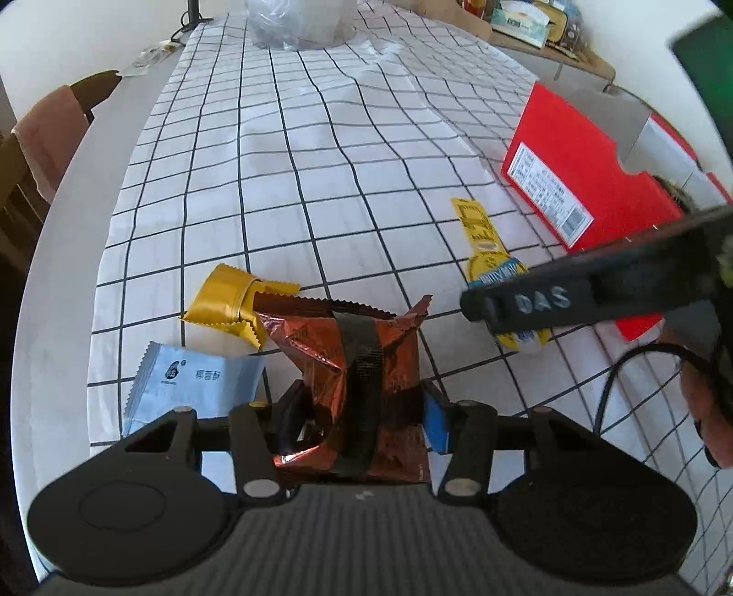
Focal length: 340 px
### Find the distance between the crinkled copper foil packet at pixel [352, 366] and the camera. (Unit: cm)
About 12 centimeters

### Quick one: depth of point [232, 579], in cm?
About 4 centimeters

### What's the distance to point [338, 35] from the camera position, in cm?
About 49 centimeters

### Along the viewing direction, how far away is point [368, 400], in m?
About 0.12 meters

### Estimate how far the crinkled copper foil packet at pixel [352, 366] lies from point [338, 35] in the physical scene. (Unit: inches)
About 25 inches

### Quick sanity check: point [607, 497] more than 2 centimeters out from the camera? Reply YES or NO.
YES

